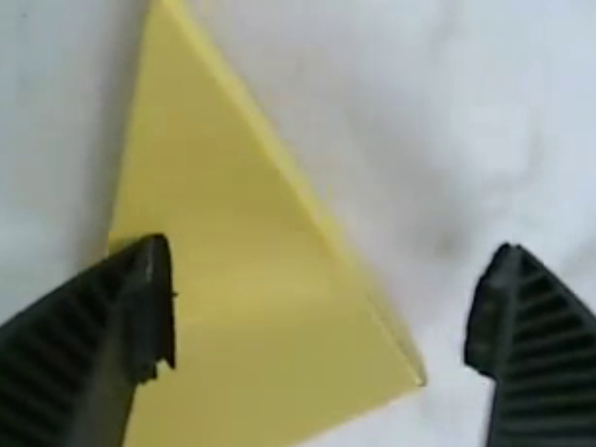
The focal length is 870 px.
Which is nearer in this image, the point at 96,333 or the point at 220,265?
the point at 96,333

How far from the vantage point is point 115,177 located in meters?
0.13

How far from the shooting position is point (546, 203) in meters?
0.13

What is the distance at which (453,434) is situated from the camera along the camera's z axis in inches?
6.04

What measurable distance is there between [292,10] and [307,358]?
5.7 centimetres

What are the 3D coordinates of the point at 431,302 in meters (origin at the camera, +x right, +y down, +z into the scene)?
(0.021, 0.012, 0.140)

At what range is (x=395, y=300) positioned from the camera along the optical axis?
140mm

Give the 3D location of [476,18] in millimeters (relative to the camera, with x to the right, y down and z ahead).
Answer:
(24, -27, 117)

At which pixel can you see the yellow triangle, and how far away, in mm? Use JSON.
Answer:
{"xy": [233, 275], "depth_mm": 133}

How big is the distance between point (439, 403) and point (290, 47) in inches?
2.63

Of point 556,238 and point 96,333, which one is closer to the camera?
point 96,333

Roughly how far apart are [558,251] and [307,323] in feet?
0.13

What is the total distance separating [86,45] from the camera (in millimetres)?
115

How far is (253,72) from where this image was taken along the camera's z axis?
0.391ft

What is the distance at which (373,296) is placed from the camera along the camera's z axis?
138 millimetres

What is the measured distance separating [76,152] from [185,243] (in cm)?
2.1

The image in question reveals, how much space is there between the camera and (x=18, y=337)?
10.2cm
